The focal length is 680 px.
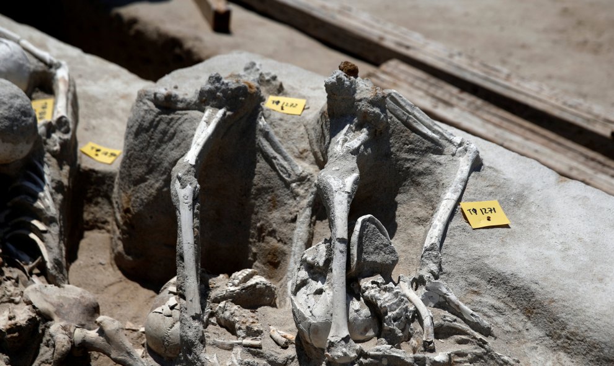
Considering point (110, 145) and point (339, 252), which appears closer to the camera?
point (339, 252)

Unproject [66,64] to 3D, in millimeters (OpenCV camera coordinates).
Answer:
(-1889, -931, 5328)

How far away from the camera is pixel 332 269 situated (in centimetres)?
323

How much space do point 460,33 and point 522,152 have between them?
294 cm

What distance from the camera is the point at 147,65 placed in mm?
7332

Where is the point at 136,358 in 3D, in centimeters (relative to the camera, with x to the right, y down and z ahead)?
(-90, 93, 358)

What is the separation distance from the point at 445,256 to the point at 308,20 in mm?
4794

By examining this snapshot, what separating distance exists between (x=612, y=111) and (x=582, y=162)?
949 millimetres

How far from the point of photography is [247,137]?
4219 mm

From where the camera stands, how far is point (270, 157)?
13.6 ft

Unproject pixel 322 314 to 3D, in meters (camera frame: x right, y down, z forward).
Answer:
(0.07, 0.61, 3.12)

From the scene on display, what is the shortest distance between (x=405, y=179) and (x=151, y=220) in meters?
1.73

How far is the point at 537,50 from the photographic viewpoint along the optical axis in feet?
26.5

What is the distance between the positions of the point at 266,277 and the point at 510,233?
4.78ft

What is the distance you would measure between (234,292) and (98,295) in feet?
4.63

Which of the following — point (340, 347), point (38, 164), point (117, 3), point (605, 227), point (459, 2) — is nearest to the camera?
point (340, 347)

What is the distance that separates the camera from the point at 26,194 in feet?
14.0

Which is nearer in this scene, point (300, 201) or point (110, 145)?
point (300, 201)

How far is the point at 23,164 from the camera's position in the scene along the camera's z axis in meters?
4.35

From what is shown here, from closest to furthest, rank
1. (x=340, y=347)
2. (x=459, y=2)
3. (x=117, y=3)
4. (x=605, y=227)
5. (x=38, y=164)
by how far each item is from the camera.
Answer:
(x=340, y=347)
(x=605, y=227)
(x=38, y=164)
(x=117, y=3)
(x=459, y=2)

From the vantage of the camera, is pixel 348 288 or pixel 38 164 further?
pixel 38 164

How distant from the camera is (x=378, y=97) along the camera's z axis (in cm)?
379

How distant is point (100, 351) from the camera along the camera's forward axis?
12.0ft
